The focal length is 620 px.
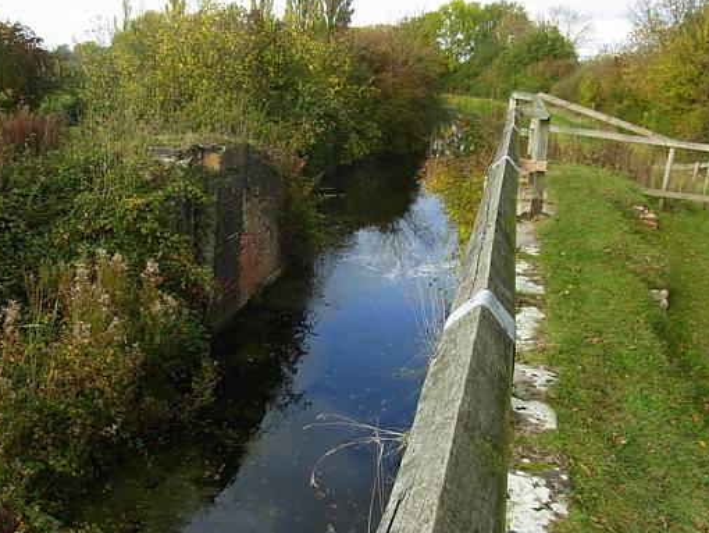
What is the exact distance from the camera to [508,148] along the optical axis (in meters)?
4.72

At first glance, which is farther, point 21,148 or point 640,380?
point 21,148

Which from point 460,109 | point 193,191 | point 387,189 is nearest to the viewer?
point 193,191

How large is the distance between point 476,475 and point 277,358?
8.16m

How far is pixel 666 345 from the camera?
5.23 m

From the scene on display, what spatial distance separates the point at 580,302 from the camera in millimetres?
5519

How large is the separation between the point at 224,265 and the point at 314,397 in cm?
269

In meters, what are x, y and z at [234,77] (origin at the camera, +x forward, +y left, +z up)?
(14.65, 2.87, 4.50)

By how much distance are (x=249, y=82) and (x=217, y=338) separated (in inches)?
325

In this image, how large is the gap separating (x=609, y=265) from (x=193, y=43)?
11094 millimetres

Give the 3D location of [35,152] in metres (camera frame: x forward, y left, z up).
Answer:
(8.19, 4.29, 1.53)

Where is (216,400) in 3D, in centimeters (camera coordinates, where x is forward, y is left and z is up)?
(771, 172, -166)

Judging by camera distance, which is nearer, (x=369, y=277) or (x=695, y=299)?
(x=695, y=299)

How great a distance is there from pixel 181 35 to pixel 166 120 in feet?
8.56

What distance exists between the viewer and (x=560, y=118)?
83.8 feet

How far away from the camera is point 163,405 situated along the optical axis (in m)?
6.73

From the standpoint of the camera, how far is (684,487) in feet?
10.5

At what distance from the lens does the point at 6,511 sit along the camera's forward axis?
4.41 metres

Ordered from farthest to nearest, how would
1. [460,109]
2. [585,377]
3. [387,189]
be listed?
[460,109] → [387,189] → [585,377]

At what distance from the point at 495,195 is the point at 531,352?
5.83 feet

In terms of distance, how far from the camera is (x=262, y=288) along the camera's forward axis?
449 inches

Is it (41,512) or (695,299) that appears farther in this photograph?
(695,299)

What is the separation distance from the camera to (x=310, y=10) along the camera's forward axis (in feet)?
111
